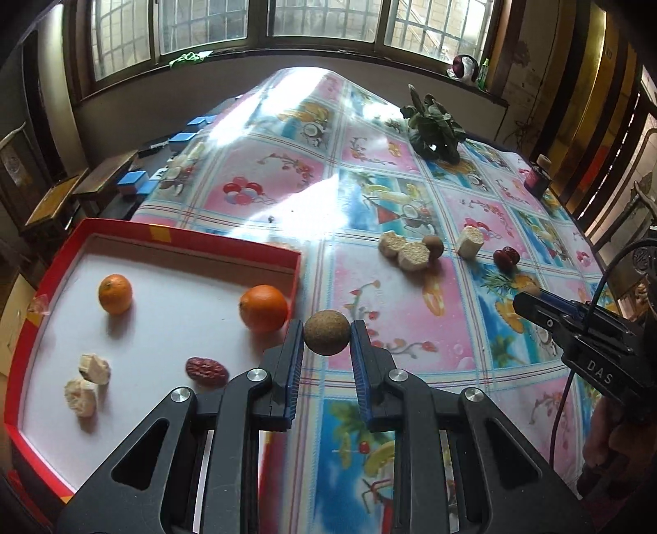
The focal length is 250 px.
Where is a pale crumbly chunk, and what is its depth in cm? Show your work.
Position in the image: (391, 243)
Endpoints: (381, 234), (399, 251)
Apparent size = sqrt((399 - 381)**2 + (251 - 234)**2) = 25 px
Real size ~ 2.4 cm
Distance = focal length * real size / apparent size = 250 * 2.4 / 25 = 24.0 cm
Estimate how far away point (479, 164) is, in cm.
43.2
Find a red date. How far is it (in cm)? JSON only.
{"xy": [206, 371], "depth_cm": 14.0}
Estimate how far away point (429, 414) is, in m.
0.06
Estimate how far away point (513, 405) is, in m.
0.15
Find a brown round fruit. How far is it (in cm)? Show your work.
Position in the image: (327, 332)
Endpoints: (327, 310), (327, 355)
Apparent size = 355 - 310 = 45 px
Real size ~ 2.2 cm
Distance = focal length * real size / apparent size = 250 * 2.2 / 45 = 12.2 cm
